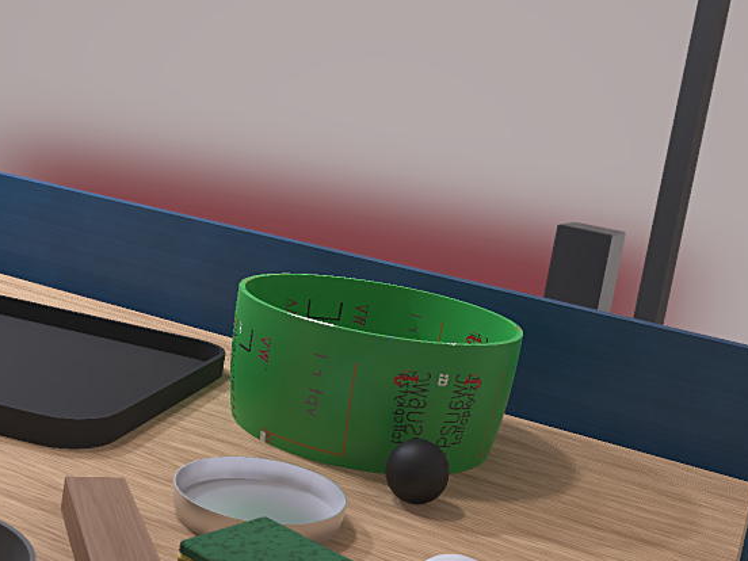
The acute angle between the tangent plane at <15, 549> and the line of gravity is 11°.
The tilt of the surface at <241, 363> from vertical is 5°.
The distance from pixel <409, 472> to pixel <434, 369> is 8.4 cm.
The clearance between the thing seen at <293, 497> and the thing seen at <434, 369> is 6.3 cm.
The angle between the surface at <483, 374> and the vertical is 1°.
